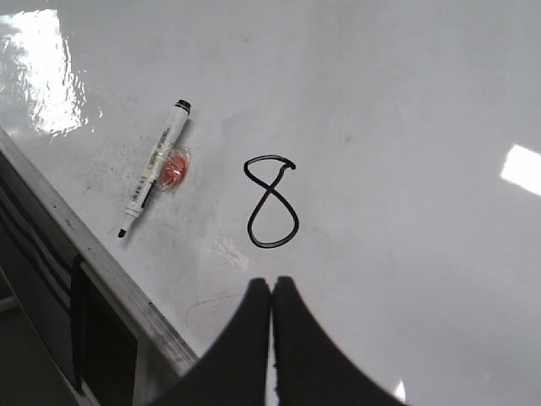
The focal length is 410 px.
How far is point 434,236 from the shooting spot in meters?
0.279

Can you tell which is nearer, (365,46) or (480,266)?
(480,266)

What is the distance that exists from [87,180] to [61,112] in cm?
12.0

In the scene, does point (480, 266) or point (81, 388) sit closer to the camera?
point (480, 266)

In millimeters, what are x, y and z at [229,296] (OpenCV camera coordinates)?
(-35, 80, 323)

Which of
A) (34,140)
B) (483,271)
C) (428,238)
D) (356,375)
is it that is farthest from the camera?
(34,140)

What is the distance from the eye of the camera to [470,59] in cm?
31.4

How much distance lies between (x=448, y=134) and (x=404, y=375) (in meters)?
0.167

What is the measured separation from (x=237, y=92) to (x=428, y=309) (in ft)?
0.837

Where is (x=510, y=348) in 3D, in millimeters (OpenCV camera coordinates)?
(136, 89, 240)

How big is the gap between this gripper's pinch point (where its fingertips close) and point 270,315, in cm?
2.6

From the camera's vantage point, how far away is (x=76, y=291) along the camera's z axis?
1.690ft

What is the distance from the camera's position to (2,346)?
1192mm

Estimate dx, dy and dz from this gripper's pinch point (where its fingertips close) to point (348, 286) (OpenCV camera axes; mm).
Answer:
(52, 33, 173)

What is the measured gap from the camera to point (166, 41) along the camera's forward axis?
0.467m

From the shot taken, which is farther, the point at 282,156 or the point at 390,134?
the point at 282,156

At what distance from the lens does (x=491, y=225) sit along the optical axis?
0.267 metres

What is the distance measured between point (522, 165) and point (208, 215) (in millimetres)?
239

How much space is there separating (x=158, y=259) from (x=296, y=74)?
20.6 centimetres

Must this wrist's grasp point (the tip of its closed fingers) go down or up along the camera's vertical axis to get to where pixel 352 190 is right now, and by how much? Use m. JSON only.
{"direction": "up", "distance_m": 0.034}

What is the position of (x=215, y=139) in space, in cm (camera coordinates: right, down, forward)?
(-5.5, -5.1, 38.9)

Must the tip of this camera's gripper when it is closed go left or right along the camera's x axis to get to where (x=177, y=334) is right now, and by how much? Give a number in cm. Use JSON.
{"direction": "left", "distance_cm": 7.6}

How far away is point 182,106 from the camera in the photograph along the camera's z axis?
394 mm

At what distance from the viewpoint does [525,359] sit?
0.235m

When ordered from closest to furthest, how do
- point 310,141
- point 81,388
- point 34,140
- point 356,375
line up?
1. point 356,375
2. point 310,141
3. point 34,140
4. point 81,388

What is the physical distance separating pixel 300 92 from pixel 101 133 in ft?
0.756

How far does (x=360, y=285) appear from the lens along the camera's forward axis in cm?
28.7
